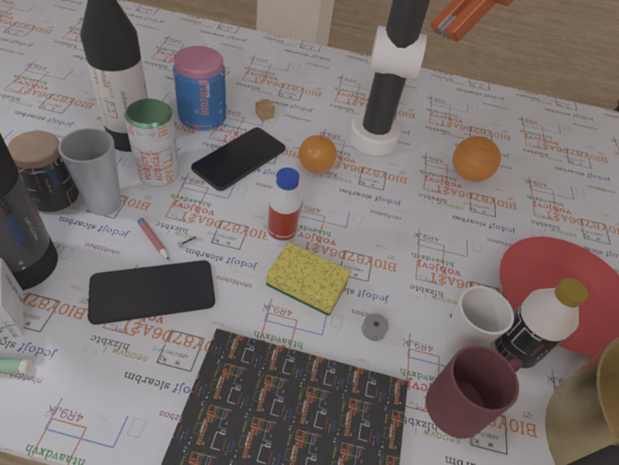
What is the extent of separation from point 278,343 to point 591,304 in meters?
0.46

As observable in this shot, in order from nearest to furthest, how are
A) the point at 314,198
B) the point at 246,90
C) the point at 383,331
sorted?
the point at 383,331 → the point at 314,198 → the point at 246,90

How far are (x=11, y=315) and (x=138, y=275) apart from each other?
150 millimetres

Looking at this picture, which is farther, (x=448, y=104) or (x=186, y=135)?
(x=448, y=104)

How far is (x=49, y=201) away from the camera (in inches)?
26.65

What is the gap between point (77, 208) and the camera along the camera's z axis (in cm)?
71.0

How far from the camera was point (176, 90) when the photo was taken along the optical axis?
80.2 cm

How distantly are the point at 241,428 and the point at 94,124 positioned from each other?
583mm

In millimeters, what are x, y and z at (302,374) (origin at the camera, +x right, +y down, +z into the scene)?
(-9, 171, 578)

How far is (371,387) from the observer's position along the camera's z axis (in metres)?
0.58

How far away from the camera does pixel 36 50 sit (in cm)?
94.4

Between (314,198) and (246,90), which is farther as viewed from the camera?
(246,90)

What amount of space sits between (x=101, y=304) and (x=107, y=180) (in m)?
0.17

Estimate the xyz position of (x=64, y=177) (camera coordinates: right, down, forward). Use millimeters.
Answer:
(-341, -76, 670)

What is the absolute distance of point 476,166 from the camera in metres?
0.80

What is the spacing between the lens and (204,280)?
64.8 centimetres

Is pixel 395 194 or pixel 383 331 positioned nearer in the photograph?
pixel 383 331

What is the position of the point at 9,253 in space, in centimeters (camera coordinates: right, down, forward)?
(-35.0, 2.4, 56.1)

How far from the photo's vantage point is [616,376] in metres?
0.63

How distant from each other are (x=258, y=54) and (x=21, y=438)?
816 millimetres

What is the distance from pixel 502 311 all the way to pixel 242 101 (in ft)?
1.97

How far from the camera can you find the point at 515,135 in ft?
3.13

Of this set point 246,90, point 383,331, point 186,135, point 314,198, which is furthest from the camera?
point 246,90
